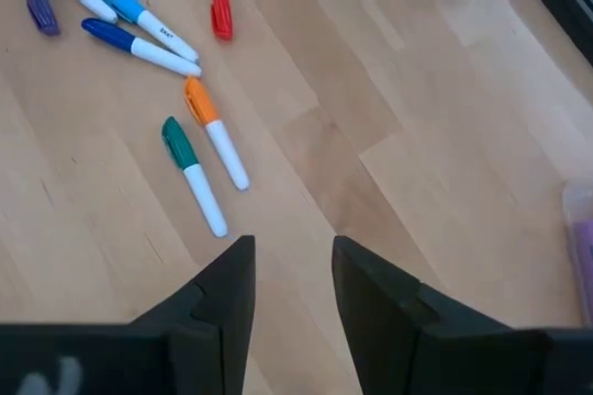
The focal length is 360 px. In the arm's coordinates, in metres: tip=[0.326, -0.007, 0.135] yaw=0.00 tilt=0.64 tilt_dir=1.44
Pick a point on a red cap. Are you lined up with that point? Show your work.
Red cap: pixel (222, 22)
Spot straight below the gripper: (257, 279)
Error right in the image ~ -0.031 m
Error up in the image ~ 0.186 m
Image right, in the arm's axes = (cos(yaw), sin(yaw)) = (cos(0.00), sin(0.00)) = (1.000, 0.000)
Image up, in the arm's axes = (-sin(yaw), cos(yaw)) = (0.000, 1.000)
Move = error right * image right + error up * image up = -0.031 * (1.000, 0.000) + 0.186 * (0.000, 1.000) = (-0.031, 0.186) m
New position = tip + move = (0.326, -0.007) + (-0.031, 0.186) = (0.295, 0.179) m
Distance to move = sqrt((-0.031)**2 + 0.186**2) = 0.189 m
Lined up (within 0.02 m)? 0.189 >= 0.02, so no
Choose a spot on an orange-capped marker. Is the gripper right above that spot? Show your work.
Orange-capped marker: pixel (202, 109)
Spot straight below the gripper: (257, 279)
Error right in the image ~ -0.042 m
Error up in the image ~ 0.115 m
Image right, in the arm's axes = (cos(yaw), sin(yaw)) = (cos(0.00), sin(0.00)) = (1.000, 0.000)
Image up, in the arm's axes = (-sin(yaw), cos(yaw)) = (0.000, 1.000)
Move = error right * image right + error up * image up = -0.042 * (1.000, 0.000) + 0.115 * (0.000, 1.000) = (-0.042, 0.115) m
New position = tip + move = (0.326, -0.007) + (-0.042, 0.115) = (0.284, 0.108) m
Distance to move = sqrt((-0.042)**2 + 0.115**2) = 0.122 m
Lined up (within 0.02 m)? 0.122 >= 0.02, so no
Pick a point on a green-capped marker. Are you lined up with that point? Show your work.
Green-capped marker: pixel (175, 138)
Spot straight below the gripper: (257, 279)
Error right in the image ~ -0.059 m
Error up in the image ~ 0.092 m
Image right, in the arm's axes = (cos(yaw), sin(yaw)) = (cos(0.00), sin(0.00)) = (1.000, 0.000)
Image up, in the arm's axes = (-sin(yaw), cos(yaw)) = (0.000, 1.000)
Move = error right * image right + error up * image up = -0.059 * (1.000, 0.000) + 0.092 * (0.000, 1.000) = (-0.059, 0.092) m
New position = tip + move = (0.326, -0.007) + (-0.059, 0.092) = (0.267, 0.085) m
Distance to move = sqrt((-0.059)**2 + 0.092**2) = 0.109 m
Lined up (within 0.02 m)? 0.109 >= 0.02, so no
